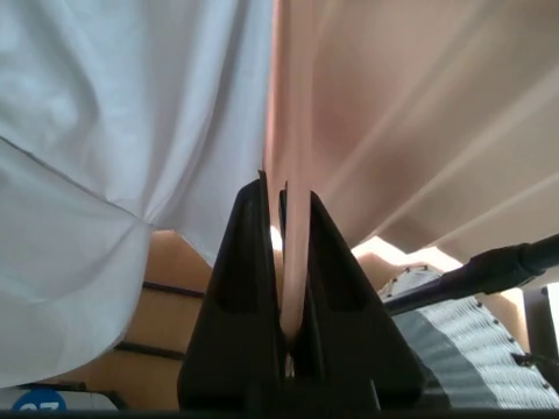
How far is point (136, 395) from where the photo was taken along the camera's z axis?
32.45 inches

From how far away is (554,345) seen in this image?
1014 mm

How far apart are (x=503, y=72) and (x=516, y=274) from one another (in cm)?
31.4

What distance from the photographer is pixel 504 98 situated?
52.2cm

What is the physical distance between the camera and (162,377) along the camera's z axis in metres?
0.85

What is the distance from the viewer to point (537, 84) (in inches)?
19.56

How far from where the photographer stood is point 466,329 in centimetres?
66.1

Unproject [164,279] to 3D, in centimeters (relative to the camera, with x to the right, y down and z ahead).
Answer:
(-28.8, 17.7, 92.8)

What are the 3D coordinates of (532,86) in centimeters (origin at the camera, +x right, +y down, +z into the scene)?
(31.9, -15.5, 50.2)

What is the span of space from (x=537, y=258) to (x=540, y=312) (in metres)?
0.99

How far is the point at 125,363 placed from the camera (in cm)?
84.7

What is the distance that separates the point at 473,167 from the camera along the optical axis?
2.218ft

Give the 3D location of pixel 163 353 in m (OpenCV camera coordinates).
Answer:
(-0.275, 0.342, 0.877)

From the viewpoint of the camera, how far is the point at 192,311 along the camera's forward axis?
0.93 metres
